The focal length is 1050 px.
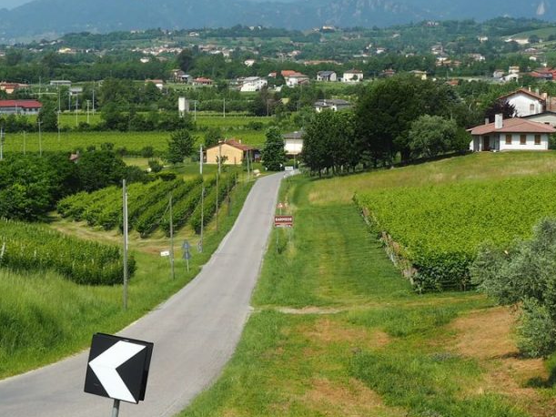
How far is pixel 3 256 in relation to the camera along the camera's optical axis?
37266 millimetres

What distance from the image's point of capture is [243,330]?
31482 mm

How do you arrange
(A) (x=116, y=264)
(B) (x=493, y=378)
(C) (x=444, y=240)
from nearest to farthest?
1. (B) (x=493, y=378)
2. (C) (x=444, y=240)
3. (A) (x=116, y=264)

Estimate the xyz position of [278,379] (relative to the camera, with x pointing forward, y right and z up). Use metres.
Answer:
(21.03, -0.02, -3.38)

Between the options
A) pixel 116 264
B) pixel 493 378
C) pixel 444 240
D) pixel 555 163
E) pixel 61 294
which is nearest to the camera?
pixel 493 378

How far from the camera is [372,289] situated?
43.5 meters

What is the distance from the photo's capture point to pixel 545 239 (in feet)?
85.8

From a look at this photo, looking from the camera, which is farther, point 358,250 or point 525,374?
point 358,250

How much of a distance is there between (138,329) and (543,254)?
13.9 meters

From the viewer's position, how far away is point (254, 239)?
68.0 m

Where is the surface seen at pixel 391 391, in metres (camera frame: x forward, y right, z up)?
(19.90, 2.05, -3.38)

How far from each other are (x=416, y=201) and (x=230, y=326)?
3393 centimetres

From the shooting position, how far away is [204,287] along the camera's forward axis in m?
46.9

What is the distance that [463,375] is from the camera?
21.9m

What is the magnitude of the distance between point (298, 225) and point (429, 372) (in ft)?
163

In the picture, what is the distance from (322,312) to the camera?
36777 millimetres

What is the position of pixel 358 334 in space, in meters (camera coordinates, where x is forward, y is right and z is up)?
(30.28, 2.22, -3.55)

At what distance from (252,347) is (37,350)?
6.16m

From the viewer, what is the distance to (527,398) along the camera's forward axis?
19.3 metres

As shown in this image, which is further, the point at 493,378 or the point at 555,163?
the point at 555,163

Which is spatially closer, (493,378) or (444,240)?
(493,378)

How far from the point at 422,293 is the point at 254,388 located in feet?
73.0

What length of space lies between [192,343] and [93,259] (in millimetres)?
23557
